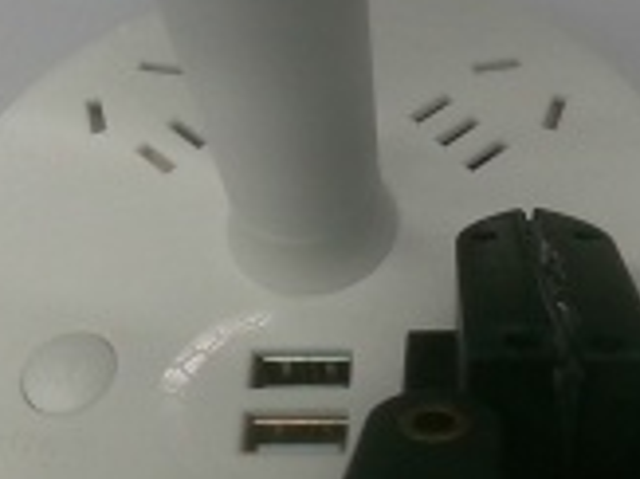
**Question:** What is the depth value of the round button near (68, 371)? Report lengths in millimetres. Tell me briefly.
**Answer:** Roughly 118 mm.

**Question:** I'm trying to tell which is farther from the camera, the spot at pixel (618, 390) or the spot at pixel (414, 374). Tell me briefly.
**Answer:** That would be the spot at pixel (414, 374).

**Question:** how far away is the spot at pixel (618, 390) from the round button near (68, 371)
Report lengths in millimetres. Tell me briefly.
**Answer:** I'd say 74 mm.

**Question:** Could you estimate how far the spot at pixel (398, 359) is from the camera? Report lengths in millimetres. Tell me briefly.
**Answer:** Depth: 109 mm.

